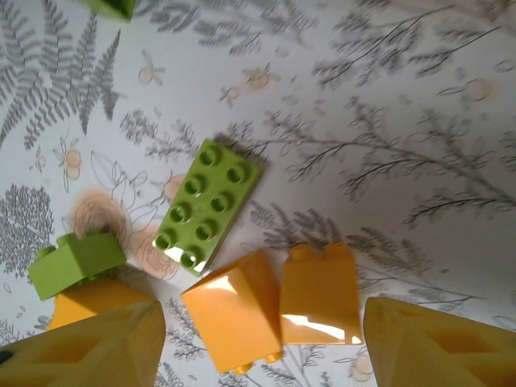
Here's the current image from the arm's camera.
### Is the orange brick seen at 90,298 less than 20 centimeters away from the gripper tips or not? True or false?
true

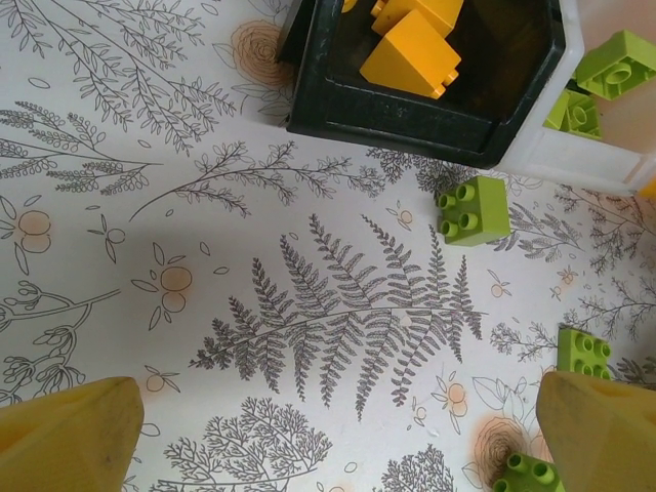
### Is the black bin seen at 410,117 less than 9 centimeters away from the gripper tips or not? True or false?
false

